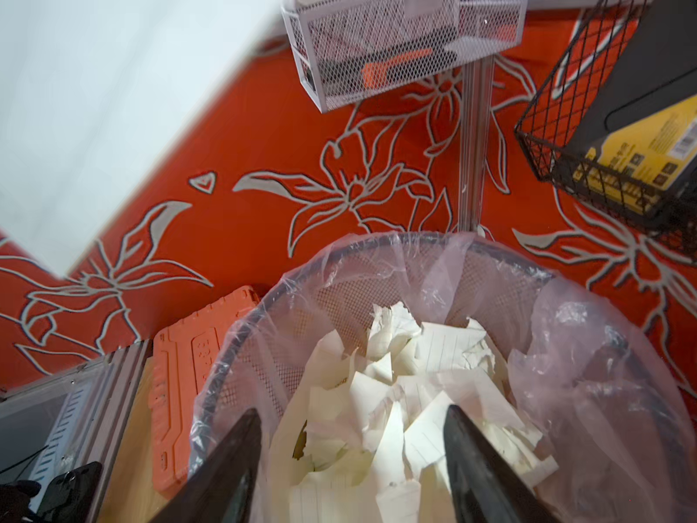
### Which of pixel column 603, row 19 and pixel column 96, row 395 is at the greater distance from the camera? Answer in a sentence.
Between pixel column 603, row 19 and pixel column 96, row 395, the greater distance from the camera belongs to pixel column 96, row 395.

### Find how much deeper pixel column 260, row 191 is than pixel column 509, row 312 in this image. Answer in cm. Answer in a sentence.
Subtracting the depth of pixel column 509, row 312 from that of pixel column 260, row 191 gives 30.0cm.

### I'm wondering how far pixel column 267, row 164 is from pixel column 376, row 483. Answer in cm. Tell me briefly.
Straight-line distance, pixel column 376, row 483 to pixel column 267, row 164: 44.2cm.

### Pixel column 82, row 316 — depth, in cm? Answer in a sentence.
The photo places pixel column 82, row 316 at a depth of 55.1cm.

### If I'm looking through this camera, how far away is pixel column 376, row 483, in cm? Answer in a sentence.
By my estimate, pixel column 376, row 483 is 19.1cm from the camera.

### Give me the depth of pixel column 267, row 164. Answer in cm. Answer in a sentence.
The z-distance from the camera to pixel column 267, row 164 is 49.2cm.

